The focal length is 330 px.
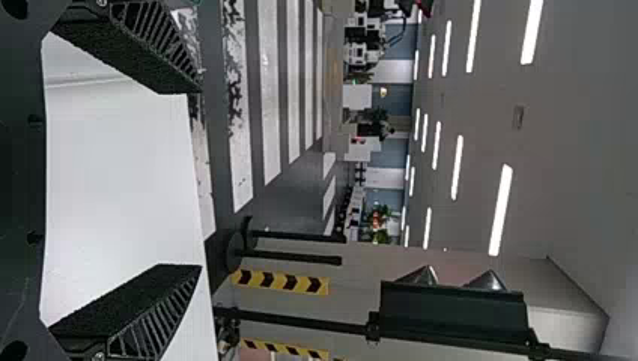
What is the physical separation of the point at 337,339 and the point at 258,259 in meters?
0.927

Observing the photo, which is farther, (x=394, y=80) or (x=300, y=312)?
(x=394, y=80)

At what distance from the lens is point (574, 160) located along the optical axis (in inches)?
104.55

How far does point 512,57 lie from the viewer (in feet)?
13.106

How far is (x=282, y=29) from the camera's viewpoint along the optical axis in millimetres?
3586

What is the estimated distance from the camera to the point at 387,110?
13.272 m

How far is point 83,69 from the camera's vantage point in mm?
391

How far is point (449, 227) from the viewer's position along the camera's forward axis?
665.6 centimetres

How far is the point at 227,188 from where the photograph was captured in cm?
251.4

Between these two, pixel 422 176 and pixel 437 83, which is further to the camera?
pixel 422 176

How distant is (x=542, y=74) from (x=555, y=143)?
802 millimetres

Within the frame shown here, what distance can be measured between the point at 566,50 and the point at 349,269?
2701 mm

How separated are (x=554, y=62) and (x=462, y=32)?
154.53 inches

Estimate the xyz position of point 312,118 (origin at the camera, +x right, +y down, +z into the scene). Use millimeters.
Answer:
(-116, -1016, 5449)

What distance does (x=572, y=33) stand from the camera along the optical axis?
2.772 meters

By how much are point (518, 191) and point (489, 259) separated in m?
1.160

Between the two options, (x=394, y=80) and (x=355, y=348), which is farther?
(x=394, y=80)

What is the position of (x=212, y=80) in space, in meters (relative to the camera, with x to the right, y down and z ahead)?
(-0.711, -0.661, 2.178)

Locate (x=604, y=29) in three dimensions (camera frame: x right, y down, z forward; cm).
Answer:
(210.6, -110.9, 239.5)

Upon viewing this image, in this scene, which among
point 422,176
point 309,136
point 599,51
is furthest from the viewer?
point 422,176

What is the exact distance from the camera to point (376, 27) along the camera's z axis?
910.0 cm

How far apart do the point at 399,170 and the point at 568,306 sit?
37.641 ft

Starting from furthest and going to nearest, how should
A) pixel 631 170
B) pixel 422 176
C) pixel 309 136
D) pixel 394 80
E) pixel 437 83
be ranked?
1. pixel 394 80
2. pixel 422 176
3. pixel 437 83
4. pixel 309 136
5. pixel 631 170
